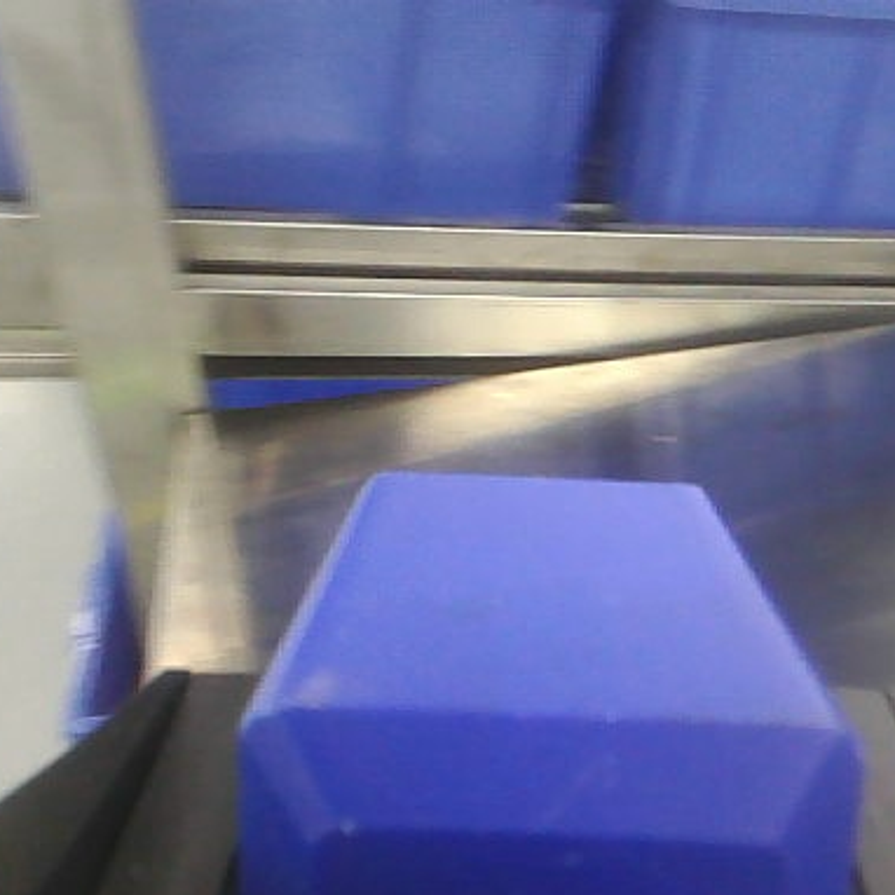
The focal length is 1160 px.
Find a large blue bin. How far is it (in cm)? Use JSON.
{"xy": [863, 115], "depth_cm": 72.7}
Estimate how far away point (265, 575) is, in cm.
50.9
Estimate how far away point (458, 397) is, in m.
0.663
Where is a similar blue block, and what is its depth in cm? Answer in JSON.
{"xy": [551, 762], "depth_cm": 7.6}
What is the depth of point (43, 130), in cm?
56.0
